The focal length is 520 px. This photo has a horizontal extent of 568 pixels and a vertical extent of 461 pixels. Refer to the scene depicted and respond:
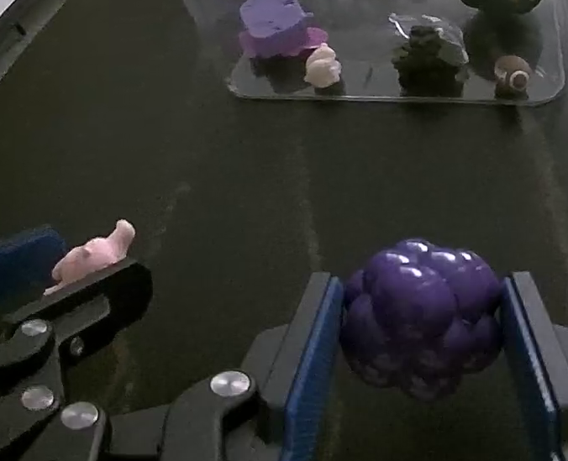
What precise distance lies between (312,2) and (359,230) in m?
0.115

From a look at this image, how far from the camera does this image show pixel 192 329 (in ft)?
0.826

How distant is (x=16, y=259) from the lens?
158mm

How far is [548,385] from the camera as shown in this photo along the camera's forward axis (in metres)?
0.076

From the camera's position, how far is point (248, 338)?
24.0 cm

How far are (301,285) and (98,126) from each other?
21.3 cm

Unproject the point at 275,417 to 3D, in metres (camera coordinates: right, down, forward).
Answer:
(-0.003, 0.030, 0.080)

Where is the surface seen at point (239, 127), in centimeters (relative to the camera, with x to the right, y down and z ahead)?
(-2.8, -6.2, 31.5)

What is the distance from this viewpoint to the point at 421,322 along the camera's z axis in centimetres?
10.1

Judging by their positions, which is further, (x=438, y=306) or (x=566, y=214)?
(x=566, y=214)

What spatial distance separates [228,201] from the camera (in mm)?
286

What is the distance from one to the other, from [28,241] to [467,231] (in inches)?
7.37

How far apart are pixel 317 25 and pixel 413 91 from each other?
0.068m

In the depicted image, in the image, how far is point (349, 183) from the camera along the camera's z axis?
0.267m

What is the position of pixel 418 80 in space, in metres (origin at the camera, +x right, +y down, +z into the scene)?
(0.072, -0.082, 0.267)

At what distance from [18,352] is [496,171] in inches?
8.81

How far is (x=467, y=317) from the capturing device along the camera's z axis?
0.105m

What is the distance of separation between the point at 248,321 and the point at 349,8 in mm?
158

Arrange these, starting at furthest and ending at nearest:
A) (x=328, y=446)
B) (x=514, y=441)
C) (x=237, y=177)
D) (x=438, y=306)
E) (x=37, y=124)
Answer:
(x=37, y=124) > (x=237, y=177) > (x=328, y=446) > (x=514, y=441) > (x=438, y=306)

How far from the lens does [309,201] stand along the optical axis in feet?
0.882

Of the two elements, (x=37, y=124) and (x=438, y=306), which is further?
(x=37, y=124)

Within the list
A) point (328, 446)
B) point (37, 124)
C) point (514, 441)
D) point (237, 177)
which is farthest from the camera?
point (37, 124)

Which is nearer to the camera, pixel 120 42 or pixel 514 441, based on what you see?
pixel 514 441
